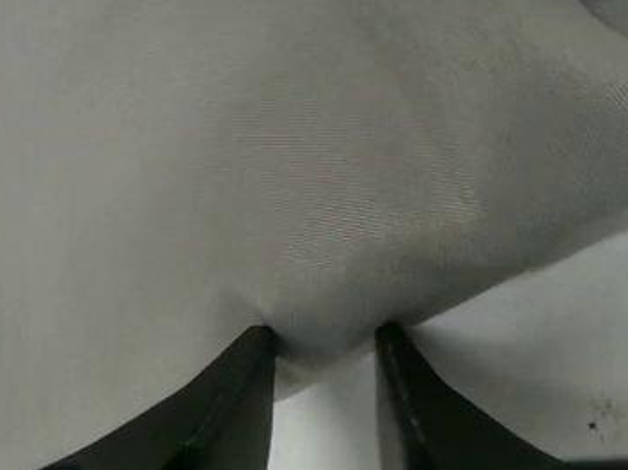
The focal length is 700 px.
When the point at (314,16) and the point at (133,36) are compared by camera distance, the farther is the point at (133,36).
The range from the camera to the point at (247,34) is 15.8 centimeters.
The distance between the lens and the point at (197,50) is 16.9 centimeters.
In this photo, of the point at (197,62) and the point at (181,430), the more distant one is the point at (197,62).
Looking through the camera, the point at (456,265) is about 13.1 centimeters away.
